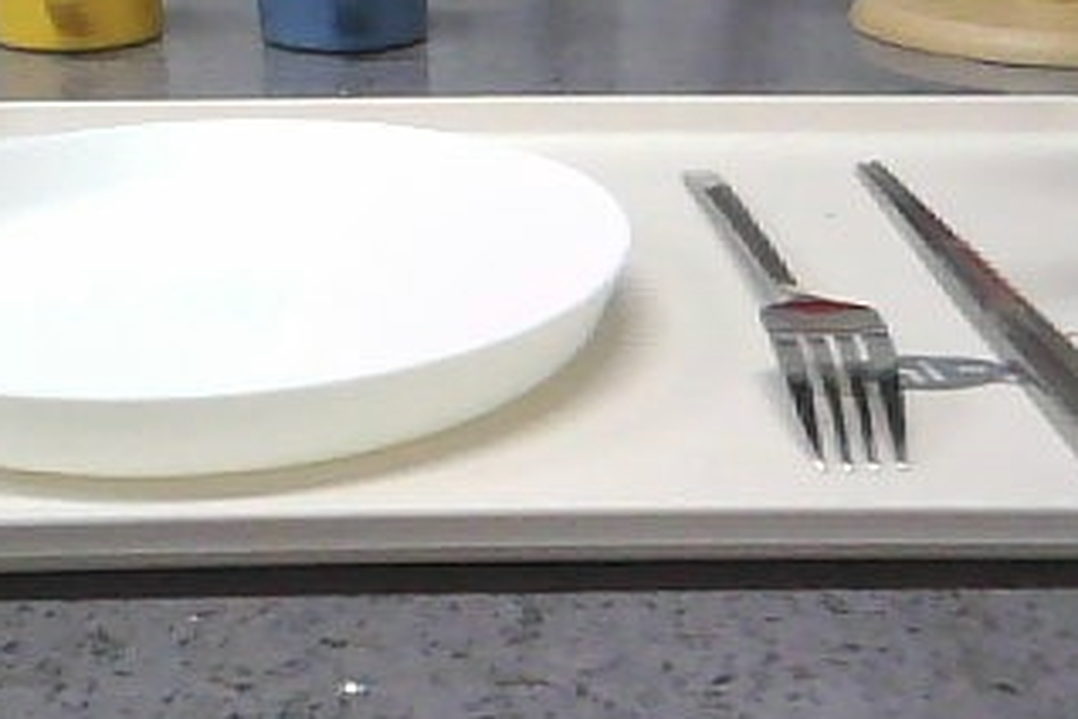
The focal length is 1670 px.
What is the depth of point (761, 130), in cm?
50.0
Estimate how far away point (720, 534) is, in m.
0.261
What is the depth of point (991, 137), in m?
0.501
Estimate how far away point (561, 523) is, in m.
0.261
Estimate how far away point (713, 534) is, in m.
0.261
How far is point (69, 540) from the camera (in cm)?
25.9
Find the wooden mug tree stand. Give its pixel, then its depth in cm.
(1049, 11), 66.2 cm
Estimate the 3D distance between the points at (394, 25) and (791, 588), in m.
0.420
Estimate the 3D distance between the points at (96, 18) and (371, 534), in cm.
42.8
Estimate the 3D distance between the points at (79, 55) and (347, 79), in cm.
10.1
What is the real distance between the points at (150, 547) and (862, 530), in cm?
11.1
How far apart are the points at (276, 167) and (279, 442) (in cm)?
17.3
